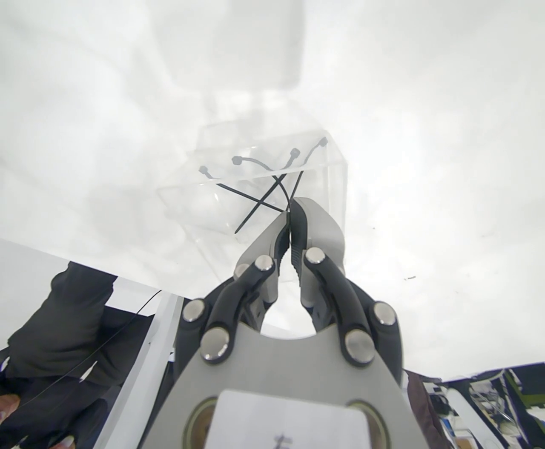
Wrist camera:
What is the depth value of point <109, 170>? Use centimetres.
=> Estimated at 13.0 cm.
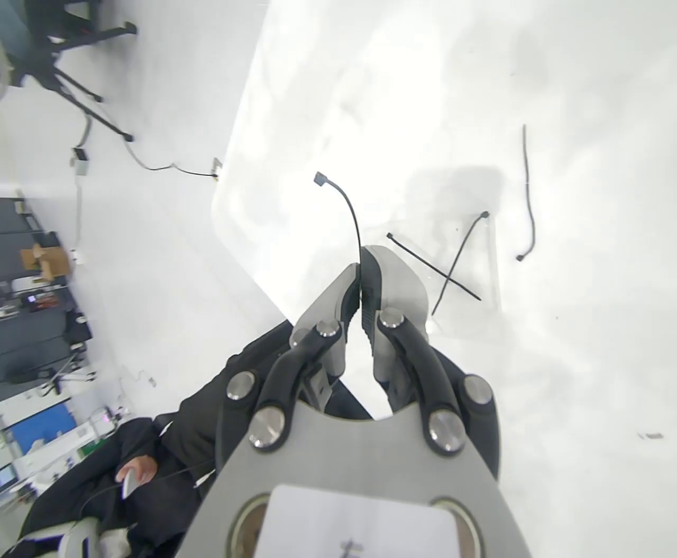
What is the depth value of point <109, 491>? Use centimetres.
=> Estimated at 66.1 cm.
